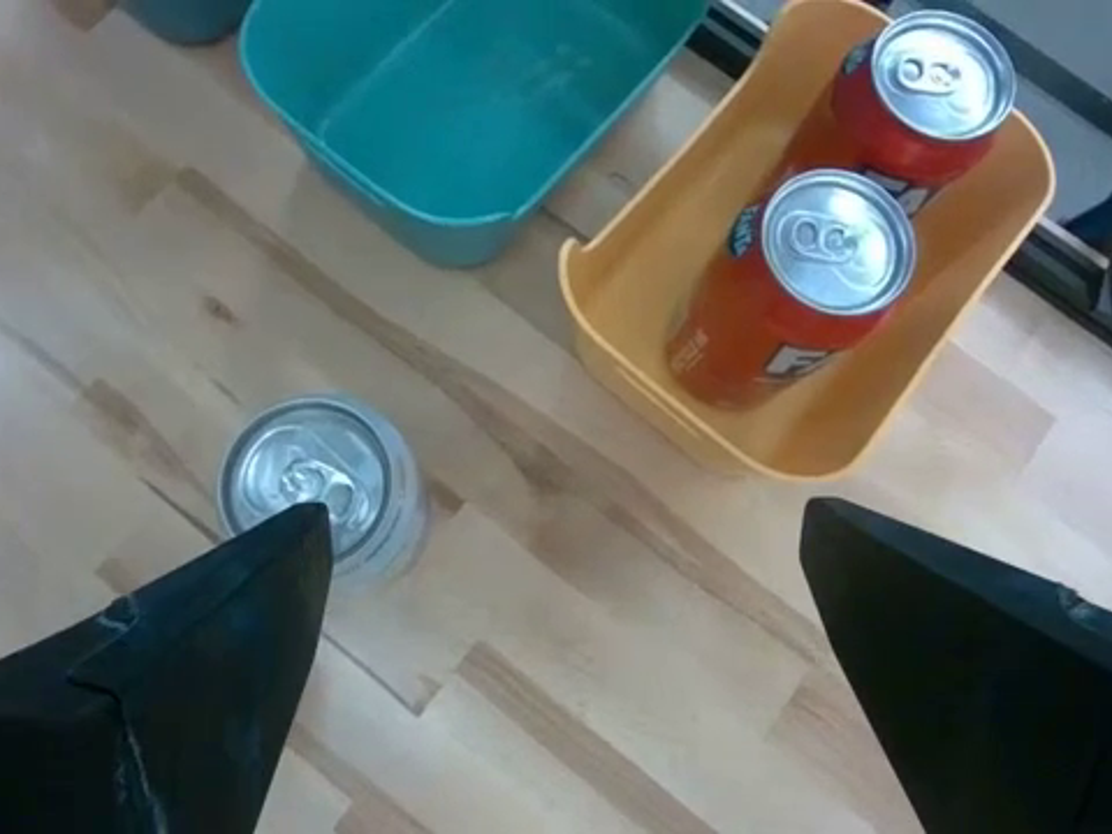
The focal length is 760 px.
> Going sideways from the left border of the picture to the red soda can located at (805,281), would the path cross the silver can located at (320,452)'s horizontal position?
Yes
> Were the wrist camera rolled upside down about its lens axis, would the red soda can located at (805,281) show up to the left or right of the silver can located at (320,452)?
Left
